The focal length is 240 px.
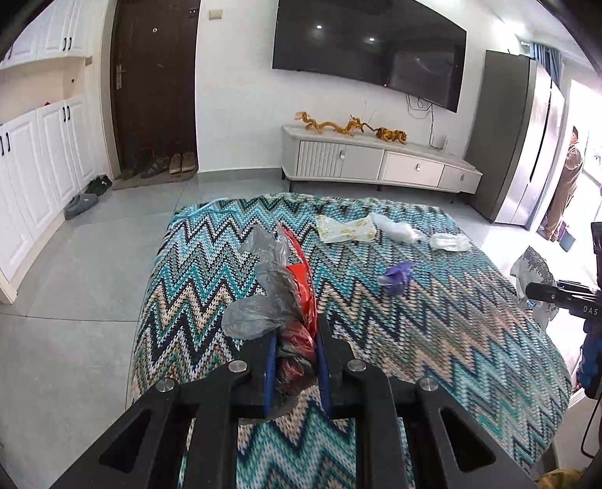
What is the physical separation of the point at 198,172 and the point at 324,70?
1.115 m

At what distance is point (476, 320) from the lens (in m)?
0.256

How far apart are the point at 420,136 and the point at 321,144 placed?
1012 mm

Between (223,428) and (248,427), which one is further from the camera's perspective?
(248,427)

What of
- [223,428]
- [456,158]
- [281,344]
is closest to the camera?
[223,428]

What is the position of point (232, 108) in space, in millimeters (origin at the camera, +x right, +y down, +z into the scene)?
(-434, -887, 1312)

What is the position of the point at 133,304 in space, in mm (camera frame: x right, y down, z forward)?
(-659, 226, 743)

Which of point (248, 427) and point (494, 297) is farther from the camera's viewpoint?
point (494, 297)

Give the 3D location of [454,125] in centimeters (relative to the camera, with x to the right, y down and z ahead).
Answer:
(141.7, -112.6, 165.7)

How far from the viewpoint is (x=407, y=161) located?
151.2cm

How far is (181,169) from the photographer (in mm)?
1707

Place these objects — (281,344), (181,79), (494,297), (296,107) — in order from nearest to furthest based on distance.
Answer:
(281,344), (494,297), (296,107), (181,79)

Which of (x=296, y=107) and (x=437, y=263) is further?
(x=296, y=107)

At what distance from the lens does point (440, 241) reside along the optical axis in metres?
0.368

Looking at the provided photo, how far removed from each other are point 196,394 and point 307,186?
5.269 feet

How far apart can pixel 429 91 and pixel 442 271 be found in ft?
6.007

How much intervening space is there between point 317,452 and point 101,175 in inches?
97.22

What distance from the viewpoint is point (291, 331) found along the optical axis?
10.0cm

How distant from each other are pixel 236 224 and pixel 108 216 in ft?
4.802

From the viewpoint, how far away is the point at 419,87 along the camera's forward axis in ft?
4.482

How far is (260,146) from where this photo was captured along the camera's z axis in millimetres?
1518

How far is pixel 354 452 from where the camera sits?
0.135 metres

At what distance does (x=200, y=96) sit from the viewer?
1.220 metres
